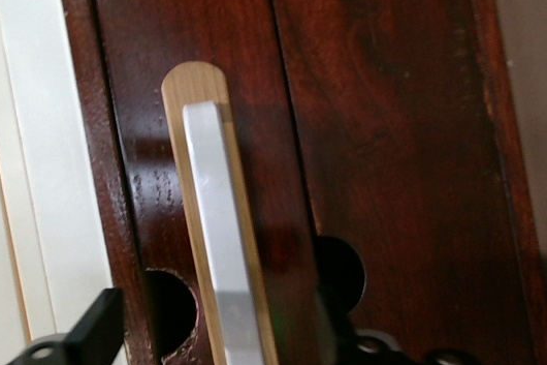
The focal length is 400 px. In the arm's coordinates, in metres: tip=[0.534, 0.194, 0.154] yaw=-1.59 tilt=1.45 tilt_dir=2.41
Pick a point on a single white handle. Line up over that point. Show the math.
Single white handle: at (226, 281)
Spot straight below the gripper: (255, 271)
Offset right in the image ≈ 0.005 m (measured parallel to the ground, though from here the point appears left of the landing spot)
Offset up in the image ≈ 0.011 m (measured parallel to the ground, though from here the point appears below the landing spot)
Image right, in the arm's axes = (cos(yaw), sin(yaw)) = (cos(-1.59), sin(-1.59)) = (-0.019, -1.000)
Image up, in the arm's axes = (-sin(yaw), cos(yaw)) = (1.000, -0.019)
Move = offset right * image right + offset up * image up = 0.005 * (-0.019, -1.000) + 0.011 * (1.000, -0.019) = (0.011, -0.005) m
Goal = tip + move = (0.534, 0.194) + (0.011, -0.005) = (0.545, 0.189) m
Distance to move = sqrt(0.011^2 + (-0.005)^2) = 0.012 m
Lined up before moving (within 0.02 m)? 0.012 < 0.02, so yes
